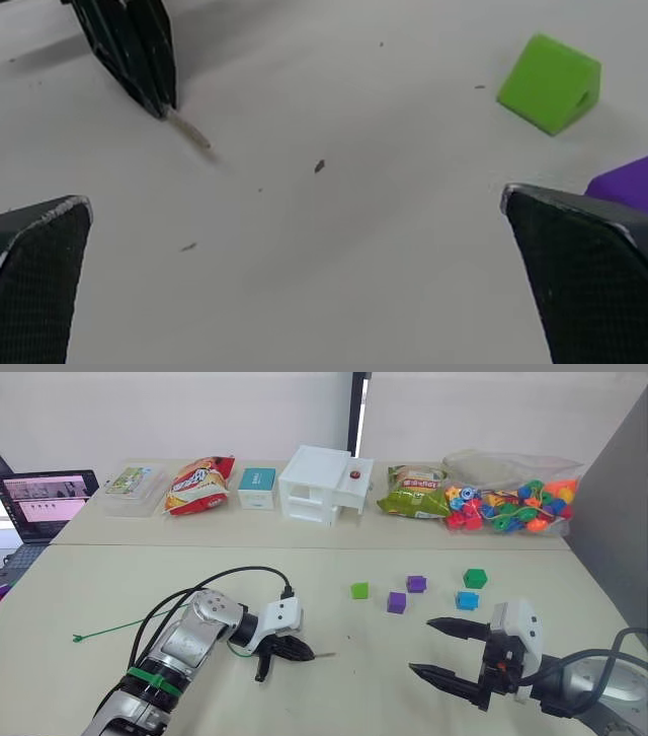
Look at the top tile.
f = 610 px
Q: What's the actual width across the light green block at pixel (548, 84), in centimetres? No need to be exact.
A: 4 cm
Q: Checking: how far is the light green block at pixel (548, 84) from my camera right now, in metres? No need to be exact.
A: 0.24 m
